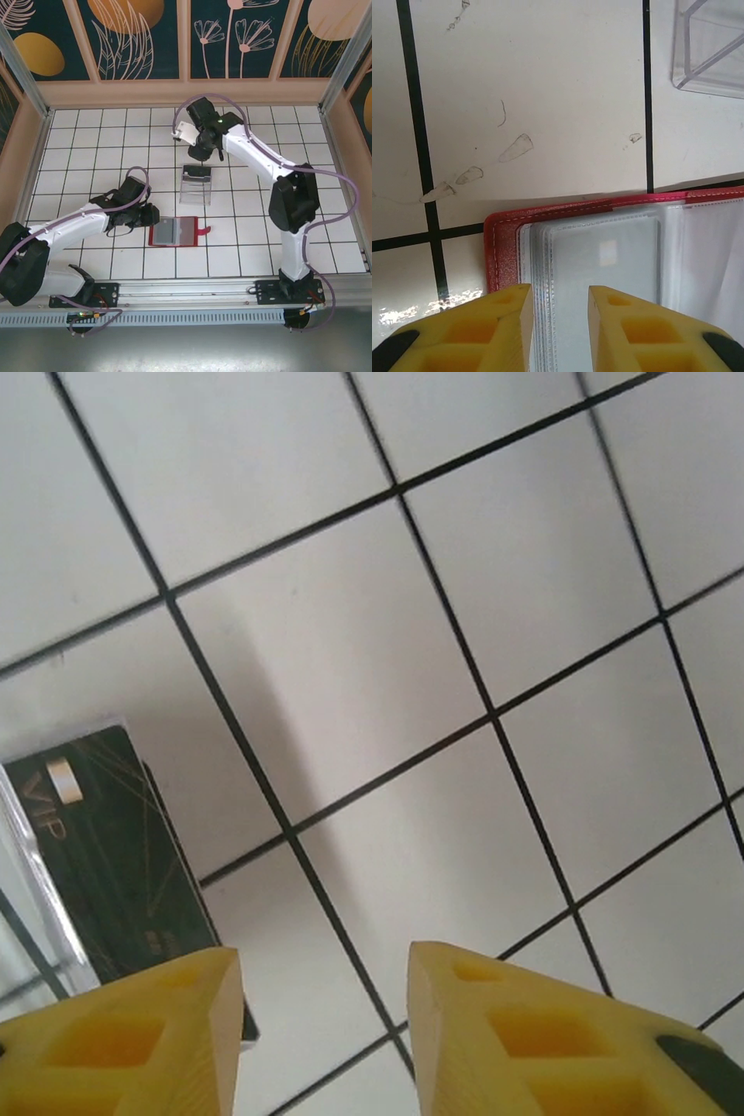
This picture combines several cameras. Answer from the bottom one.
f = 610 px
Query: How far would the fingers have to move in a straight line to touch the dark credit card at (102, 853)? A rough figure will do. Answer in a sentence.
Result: The distance from the fingertips to the dark credit card at (102, 853) is 9 cm.
